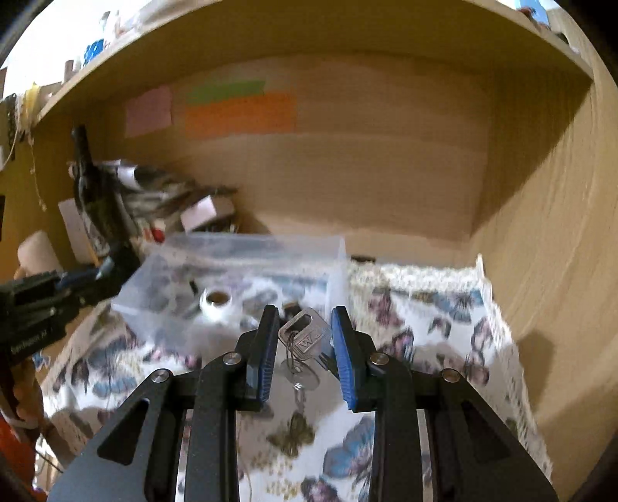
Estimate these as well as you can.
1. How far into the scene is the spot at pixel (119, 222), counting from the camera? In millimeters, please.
The spot at pixel (119, 222) is at a depth of 315 mm.
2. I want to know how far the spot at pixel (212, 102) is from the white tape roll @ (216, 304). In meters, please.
The Euclidean distance from the spot at pixel (212, 102) to the white tape roll @ (216, 304) measures 0.325 m.
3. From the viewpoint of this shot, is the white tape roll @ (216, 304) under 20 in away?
yes
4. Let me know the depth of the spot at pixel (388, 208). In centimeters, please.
The spot at pixel (388, 208) sits 36.8 cm from the camera.
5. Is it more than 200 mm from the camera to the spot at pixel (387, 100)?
yes
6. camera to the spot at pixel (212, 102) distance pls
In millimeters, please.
The camera sees the spot at pixel (212, 102) at a depth of 319 mm.
